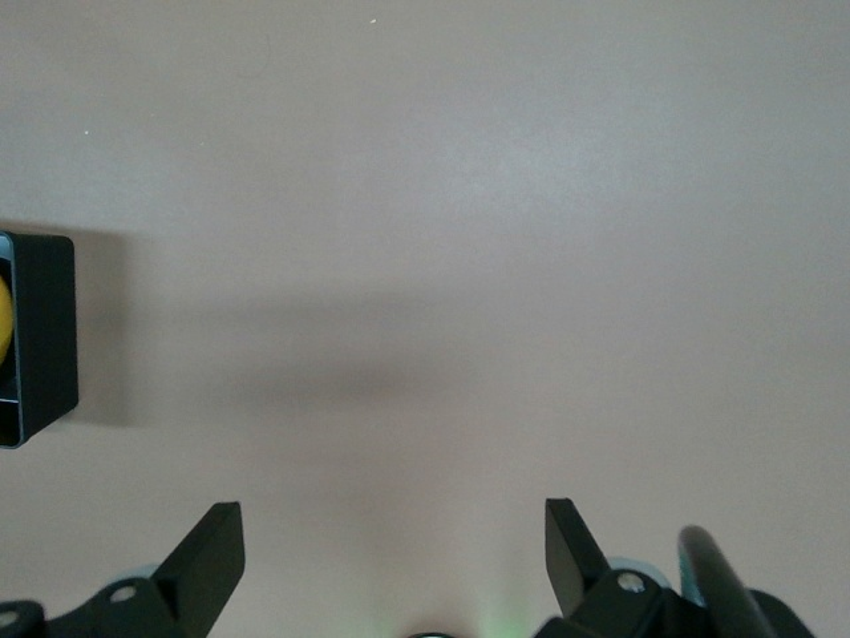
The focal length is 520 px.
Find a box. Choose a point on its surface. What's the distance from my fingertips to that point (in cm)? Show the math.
Where the fingertips would meet: pixel (394, 508), depth ≈ 16.4 cm
Box: pixel (44, 332), depth ≈ 57.5 cm
Ahead = object depth − fingertip depth = 57.5 − 16.4 = 41.1 cm
Right of the fingertips ≈ -42.3 cm
Down from the fingertips ≈ -4.6 cm
Total distance = √(ahead² + right² + down²) = √(41.1² + (-42.3)² + (-4.6)²) = 59.2 cm
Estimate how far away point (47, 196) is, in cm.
61.9
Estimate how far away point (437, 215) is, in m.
0.604
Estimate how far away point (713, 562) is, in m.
0.170
